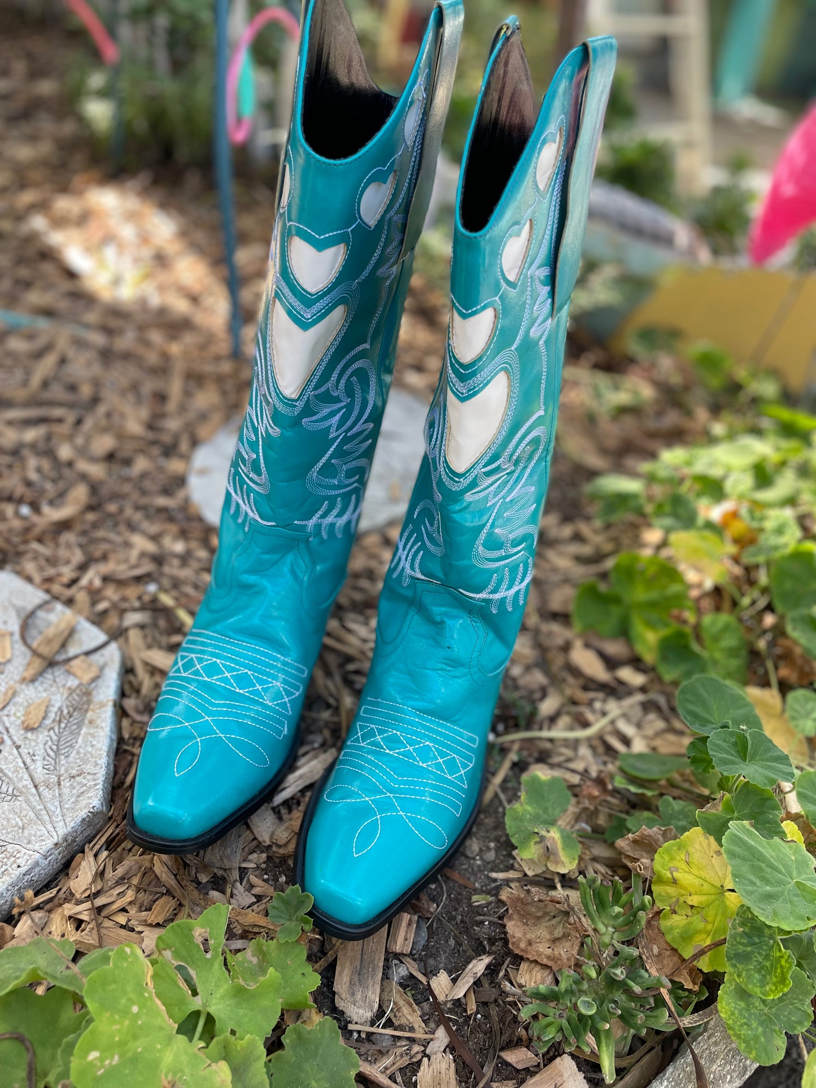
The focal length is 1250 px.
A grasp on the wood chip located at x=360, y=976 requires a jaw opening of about two centimetres.
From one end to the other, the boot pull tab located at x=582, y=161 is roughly twelve centimetres.
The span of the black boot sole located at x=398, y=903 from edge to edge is eight centimetres.
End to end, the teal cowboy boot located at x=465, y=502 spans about forty-three centimetres.
